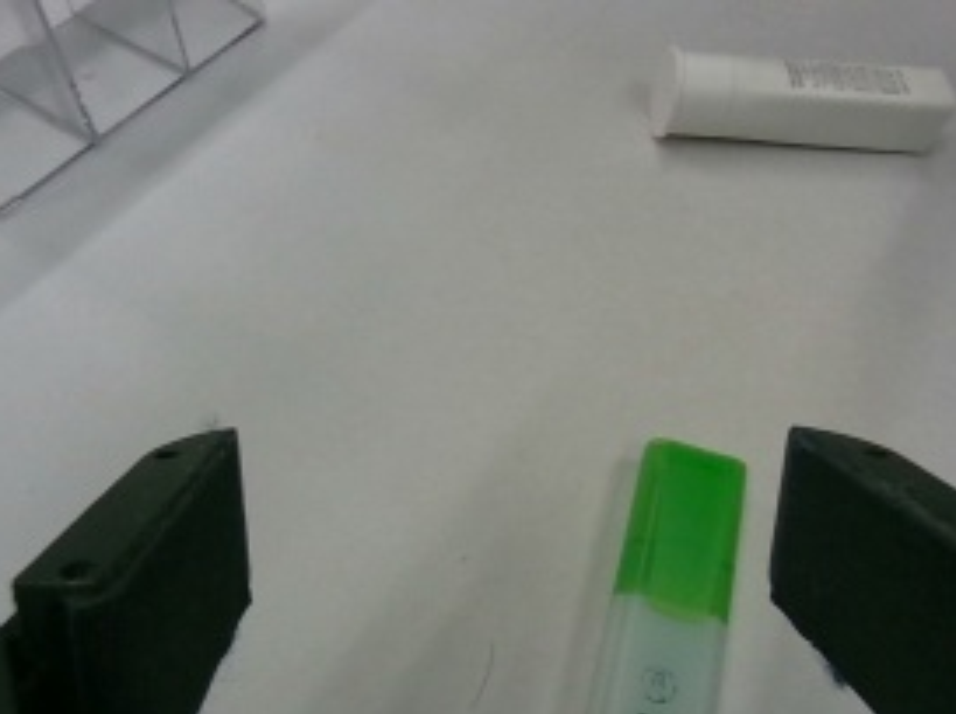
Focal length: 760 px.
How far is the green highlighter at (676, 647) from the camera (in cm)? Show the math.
Actual size ≈ 2.3 cm
Edges: (604, 637), (722, 654)
Size in the image = sqrt((722 - 604)^2 + (654 - 637)^2) = 119 px
Depth = focal length * actual size / size in the image = 760 * 2.3 / 119 = 14.7 cm
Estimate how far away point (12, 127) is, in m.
0.211
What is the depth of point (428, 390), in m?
0.196
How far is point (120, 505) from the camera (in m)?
0.076
